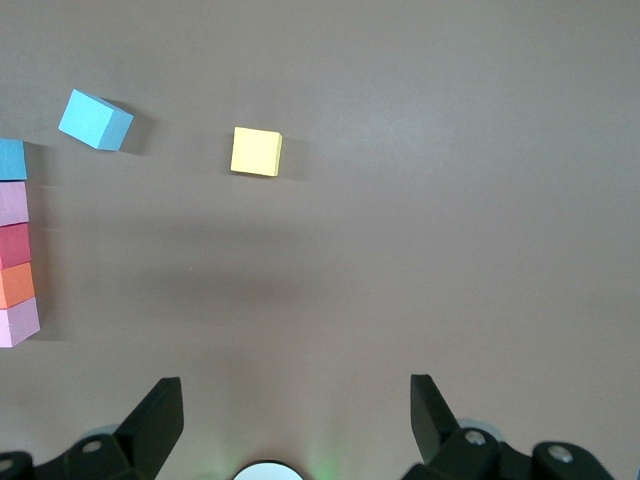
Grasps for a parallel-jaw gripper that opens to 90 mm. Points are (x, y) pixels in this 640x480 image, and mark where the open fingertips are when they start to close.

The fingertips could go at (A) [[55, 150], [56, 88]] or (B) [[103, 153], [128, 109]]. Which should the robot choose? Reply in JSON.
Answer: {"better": "B", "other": "misses"}

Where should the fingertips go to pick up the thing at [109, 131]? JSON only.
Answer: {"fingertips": [[91, 90], [104, 153]]}

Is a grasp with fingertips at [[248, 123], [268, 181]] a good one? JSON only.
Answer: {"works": true}

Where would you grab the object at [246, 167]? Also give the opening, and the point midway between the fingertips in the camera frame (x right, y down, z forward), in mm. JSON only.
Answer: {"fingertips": [[230, 148], [286, 156]], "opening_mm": 82, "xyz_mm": [-94, -131, 569]}

